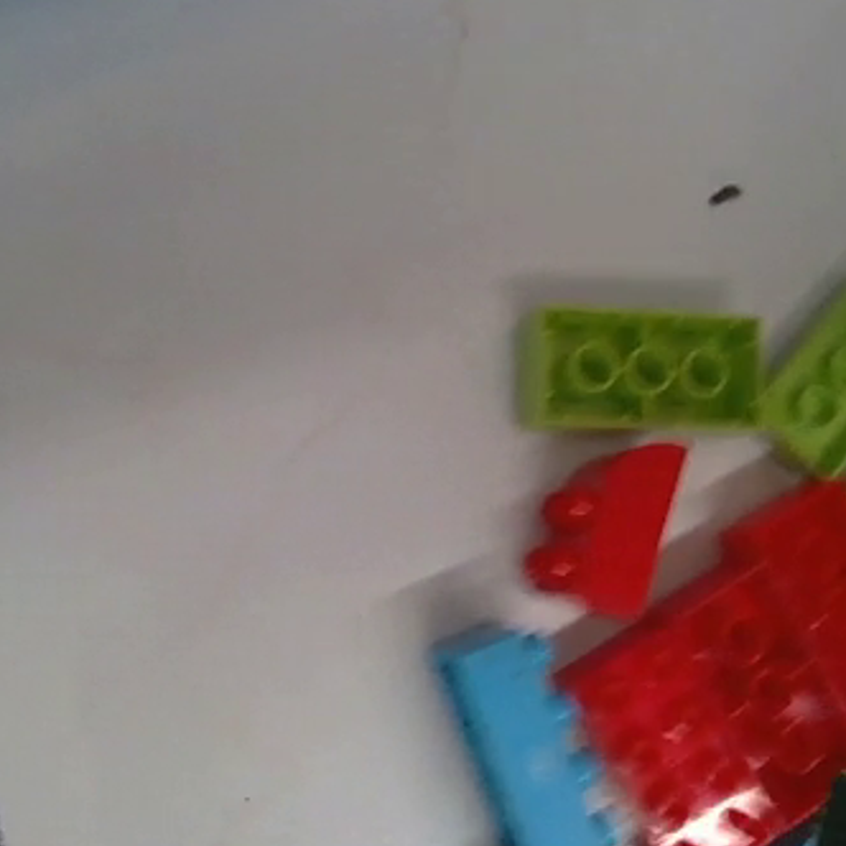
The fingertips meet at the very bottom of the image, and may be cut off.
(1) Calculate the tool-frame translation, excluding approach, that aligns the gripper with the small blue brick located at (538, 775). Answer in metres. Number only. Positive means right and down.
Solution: [+0.035, +0.103]
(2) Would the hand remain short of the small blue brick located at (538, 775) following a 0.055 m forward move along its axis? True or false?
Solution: true
